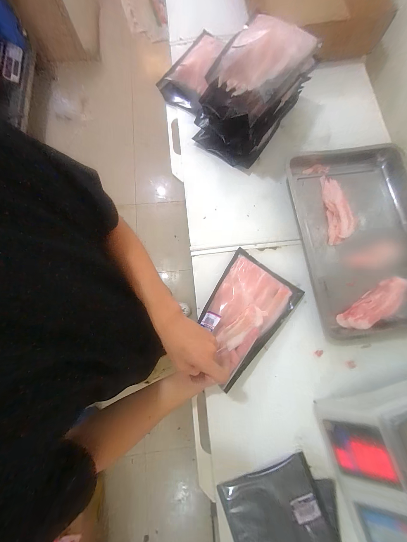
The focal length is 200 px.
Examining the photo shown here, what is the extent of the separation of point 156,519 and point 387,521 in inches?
59.33

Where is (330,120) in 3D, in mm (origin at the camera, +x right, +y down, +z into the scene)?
(443, -525, 702)

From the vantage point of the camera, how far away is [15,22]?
1460 millimetres

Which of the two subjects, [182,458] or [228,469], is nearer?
[228,469]

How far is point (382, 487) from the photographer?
38.7 centimetres

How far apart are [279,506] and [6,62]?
2727 millimetres

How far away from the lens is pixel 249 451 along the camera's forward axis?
1.491ft

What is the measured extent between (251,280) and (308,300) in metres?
0.16

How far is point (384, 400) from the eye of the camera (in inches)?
16.71

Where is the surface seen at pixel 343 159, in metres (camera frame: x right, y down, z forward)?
(0.388, -0.309, 0.558)

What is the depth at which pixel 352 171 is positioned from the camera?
57.7 cm

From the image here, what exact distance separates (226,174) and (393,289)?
52.3cm

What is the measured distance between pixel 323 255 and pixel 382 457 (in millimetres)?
428

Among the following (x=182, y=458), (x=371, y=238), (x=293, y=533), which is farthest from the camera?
(x=182, y=458)

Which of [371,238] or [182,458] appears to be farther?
[182,458]

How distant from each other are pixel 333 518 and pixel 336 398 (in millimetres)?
231

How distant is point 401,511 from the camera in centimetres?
36.9

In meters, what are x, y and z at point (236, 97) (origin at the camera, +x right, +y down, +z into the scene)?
(0.076, -0.407, 0.471)

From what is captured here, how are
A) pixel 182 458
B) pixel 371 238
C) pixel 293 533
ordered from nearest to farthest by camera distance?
pixel 293 533
pixel 371 238
pixel 182 458

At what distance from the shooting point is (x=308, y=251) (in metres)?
0.54

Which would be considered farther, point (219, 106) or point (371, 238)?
point (371, 238)

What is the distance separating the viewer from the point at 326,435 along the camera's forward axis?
0.44 m

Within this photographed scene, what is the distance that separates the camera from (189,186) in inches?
23.21
